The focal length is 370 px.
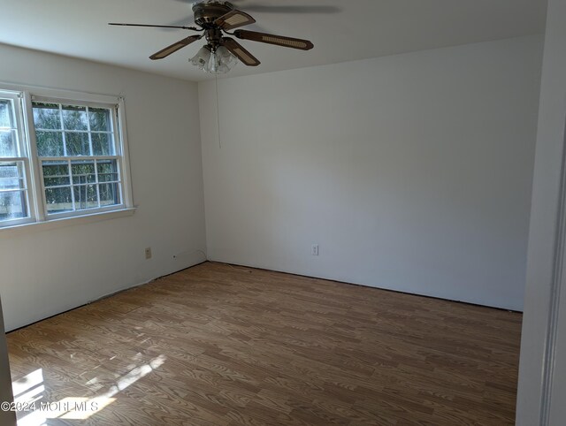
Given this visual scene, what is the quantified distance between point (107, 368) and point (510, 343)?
2.92m

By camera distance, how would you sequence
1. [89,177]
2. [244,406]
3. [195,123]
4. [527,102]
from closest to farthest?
1. [244,406]
2. [527,102]
3. [89,177]
4. [195,123]

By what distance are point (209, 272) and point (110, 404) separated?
248 cm

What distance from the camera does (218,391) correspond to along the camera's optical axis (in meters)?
2.26

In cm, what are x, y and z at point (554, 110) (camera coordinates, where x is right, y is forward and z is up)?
(42, 56, 16)

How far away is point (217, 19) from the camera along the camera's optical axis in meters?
2.09

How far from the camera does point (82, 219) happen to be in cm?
354

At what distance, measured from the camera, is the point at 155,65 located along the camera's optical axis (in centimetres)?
378

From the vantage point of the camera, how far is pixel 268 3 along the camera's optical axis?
2.27m

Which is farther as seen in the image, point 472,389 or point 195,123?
point 195,123

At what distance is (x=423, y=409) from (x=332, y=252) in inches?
87.0

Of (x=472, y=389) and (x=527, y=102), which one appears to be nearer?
(x=472, y=389)

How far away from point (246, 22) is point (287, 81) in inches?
87.9

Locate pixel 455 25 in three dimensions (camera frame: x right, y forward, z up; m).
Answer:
(1.28, 2.73, 1.40)

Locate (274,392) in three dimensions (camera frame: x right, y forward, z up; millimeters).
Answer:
(-51, 2234, -1098)

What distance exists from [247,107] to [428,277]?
2811mm

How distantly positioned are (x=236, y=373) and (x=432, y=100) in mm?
2902

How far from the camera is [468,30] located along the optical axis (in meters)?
2.85

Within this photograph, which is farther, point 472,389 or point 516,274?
point 516,274

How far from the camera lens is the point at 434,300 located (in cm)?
359

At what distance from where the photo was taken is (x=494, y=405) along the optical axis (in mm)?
2076

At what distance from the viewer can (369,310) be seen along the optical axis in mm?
3391

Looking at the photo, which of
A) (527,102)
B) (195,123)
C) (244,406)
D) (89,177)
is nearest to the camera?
(244,406)
